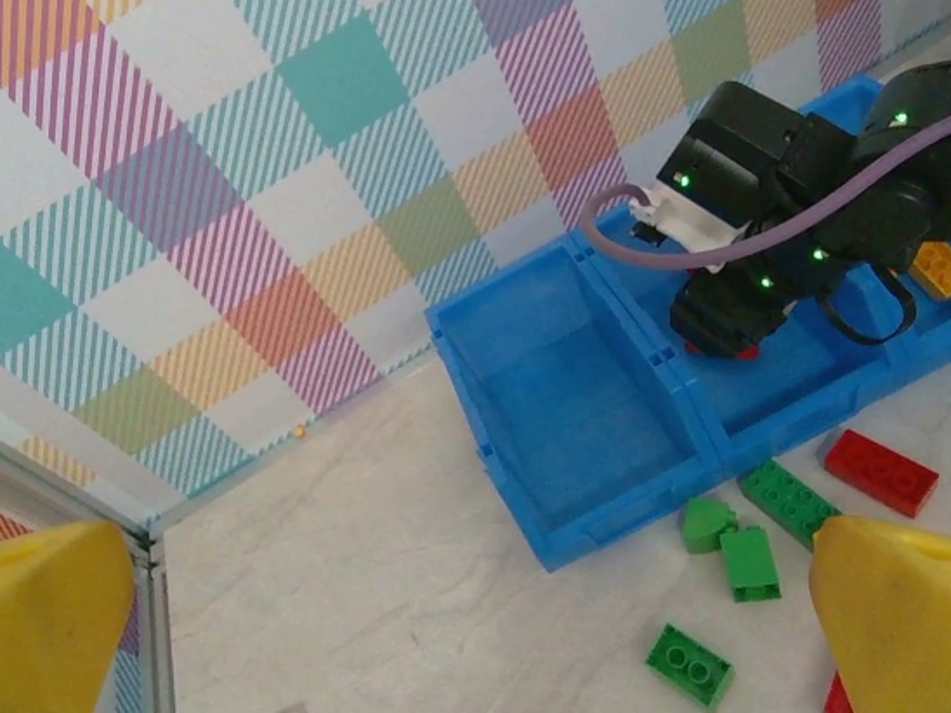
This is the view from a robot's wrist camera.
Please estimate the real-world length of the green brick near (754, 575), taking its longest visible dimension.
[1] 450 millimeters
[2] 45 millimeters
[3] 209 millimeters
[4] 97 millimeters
2
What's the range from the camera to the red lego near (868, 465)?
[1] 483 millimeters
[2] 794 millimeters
1
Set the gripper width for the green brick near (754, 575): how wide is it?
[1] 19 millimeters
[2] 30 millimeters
2
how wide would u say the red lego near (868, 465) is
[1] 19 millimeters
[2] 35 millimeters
2
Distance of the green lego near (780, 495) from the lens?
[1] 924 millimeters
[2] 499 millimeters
2
